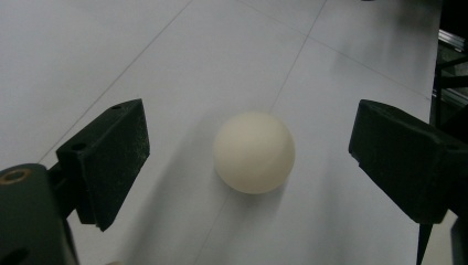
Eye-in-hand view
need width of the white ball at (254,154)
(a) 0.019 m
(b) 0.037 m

b

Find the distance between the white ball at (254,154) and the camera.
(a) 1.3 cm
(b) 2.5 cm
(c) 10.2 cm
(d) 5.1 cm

c

